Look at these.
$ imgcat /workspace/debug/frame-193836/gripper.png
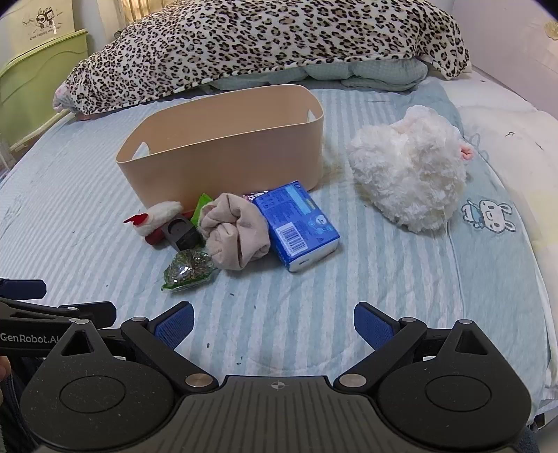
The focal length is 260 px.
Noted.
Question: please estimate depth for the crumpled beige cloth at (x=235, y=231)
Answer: 25.8 cm.

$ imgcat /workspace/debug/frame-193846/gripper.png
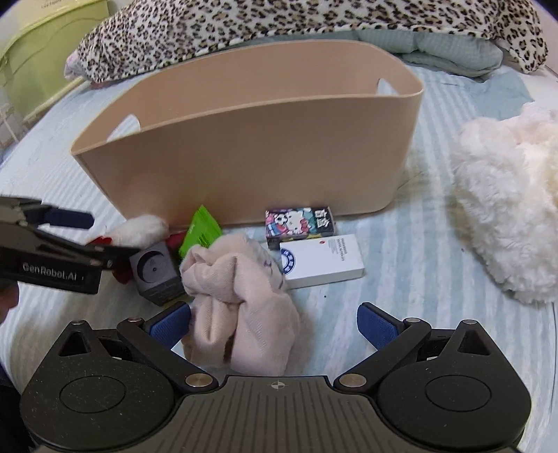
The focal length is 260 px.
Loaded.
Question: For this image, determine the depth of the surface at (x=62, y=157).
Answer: 38.6 cm.

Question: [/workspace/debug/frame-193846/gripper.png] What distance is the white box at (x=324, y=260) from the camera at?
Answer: 18.1 cm.

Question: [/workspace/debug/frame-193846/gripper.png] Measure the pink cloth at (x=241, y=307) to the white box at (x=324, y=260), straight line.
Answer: 8.3 cm.

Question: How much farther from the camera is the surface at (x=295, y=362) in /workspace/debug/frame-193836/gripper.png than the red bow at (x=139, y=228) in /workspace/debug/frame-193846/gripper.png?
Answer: 4.6 cm.

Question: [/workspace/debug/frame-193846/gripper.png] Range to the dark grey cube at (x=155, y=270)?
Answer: 16.9 cm.

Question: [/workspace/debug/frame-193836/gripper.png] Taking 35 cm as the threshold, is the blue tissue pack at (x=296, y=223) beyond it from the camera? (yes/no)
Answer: No.

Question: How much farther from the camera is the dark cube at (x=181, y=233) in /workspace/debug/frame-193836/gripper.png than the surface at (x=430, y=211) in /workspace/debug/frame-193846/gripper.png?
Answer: 8.7 cm.

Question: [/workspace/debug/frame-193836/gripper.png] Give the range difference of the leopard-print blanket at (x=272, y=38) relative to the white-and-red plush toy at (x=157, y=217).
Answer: 23.3 cm.

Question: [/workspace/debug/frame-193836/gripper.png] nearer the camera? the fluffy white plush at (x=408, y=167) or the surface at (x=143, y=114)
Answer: The fluffy white plush at (x=408, y=167).

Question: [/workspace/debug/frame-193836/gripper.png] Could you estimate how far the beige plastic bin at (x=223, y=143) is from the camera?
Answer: 27.9 cm.

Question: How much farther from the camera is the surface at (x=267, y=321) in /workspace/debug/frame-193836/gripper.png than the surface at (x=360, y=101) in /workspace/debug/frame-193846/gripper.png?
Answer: 13.3 cm.

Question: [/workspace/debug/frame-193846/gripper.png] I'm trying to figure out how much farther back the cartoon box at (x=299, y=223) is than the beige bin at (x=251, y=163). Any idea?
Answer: 2.7 cm.

